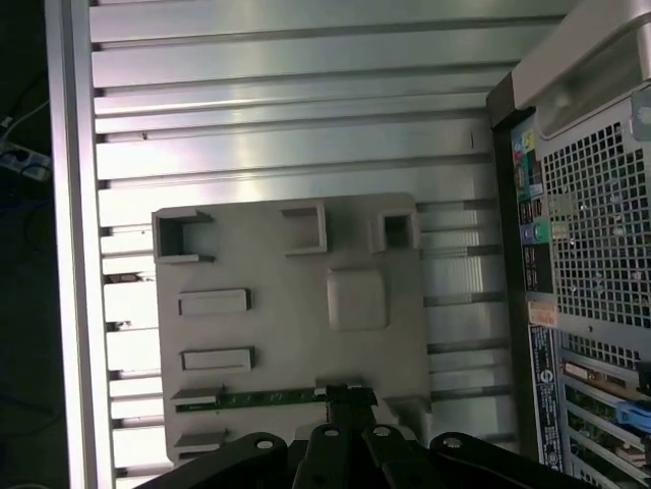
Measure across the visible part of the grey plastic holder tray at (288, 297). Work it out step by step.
Physical size ≈ 21.6 cm
Edge pixels: (160, 335), (424, 318)
Size in pixels = √((424 − 160)² + (335 − 318)²) = 265 px
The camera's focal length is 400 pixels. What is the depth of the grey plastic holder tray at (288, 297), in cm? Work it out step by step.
Distance = focal length × physical size ÷ size in pixels = 400 × 21.6 ÷ 265 = 32.6 cm
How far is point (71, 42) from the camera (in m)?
0.346
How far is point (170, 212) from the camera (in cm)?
29.3
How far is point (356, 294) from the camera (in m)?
0.193
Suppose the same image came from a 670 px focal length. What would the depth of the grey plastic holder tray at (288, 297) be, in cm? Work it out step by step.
Distance = focal length × physical size ÷ size in pixels = 670 × 21.6 ÷ 265 = 54.6 cm
